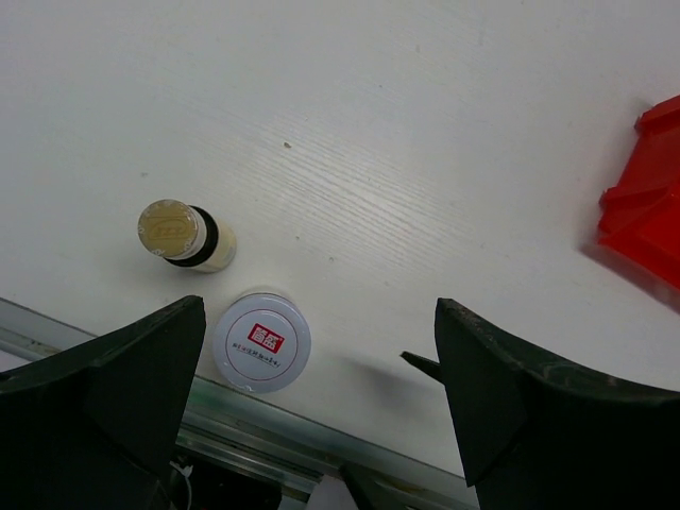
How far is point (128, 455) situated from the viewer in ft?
0.312

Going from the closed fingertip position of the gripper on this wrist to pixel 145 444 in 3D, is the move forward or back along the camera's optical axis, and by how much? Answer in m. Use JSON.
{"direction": "back", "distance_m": 0.046}

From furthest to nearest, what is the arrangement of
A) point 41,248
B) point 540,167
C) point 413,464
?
point 540,167, point 413,464, point 41,248

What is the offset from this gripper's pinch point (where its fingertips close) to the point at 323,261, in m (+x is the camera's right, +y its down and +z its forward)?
(-0.002, -0.014, 0.211)

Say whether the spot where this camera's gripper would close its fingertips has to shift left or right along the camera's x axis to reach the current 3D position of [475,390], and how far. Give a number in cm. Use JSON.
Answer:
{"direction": "right", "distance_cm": 4.2}

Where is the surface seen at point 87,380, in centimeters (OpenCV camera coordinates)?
(-4.7, 2.3, 8.0)

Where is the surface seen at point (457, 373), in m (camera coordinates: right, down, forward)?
(0.036, 0.033, 0.120)

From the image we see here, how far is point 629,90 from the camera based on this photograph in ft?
1.356

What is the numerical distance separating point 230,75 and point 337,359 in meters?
0.258

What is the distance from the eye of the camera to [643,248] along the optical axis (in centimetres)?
36.5

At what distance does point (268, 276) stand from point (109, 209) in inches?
5.41

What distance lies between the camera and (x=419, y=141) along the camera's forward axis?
1.235 ft

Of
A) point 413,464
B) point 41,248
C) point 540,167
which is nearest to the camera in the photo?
point 41,248

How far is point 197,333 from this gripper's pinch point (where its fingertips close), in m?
0.042

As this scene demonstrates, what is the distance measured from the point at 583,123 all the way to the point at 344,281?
0.283m

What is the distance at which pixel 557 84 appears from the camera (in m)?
0.401

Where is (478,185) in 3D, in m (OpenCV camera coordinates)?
(0.136, -0.068, 0.385)

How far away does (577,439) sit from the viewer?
0.199 feet

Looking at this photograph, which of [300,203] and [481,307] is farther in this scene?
[481,307]

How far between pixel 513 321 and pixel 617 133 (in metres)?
0.217

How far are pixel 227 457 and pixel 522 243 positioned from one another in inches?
12.73

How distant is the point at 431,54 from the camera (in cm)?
38.0

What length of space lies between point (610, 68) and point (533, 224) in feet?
0.590

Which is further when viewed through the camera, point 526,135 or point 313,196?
point 526,135

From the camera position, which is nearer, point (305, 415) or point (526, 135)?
point (305, 415)

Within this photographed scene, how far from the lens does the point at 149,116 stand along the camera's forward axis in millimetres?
339

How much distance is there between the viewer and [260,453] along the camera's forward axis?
1.163ft
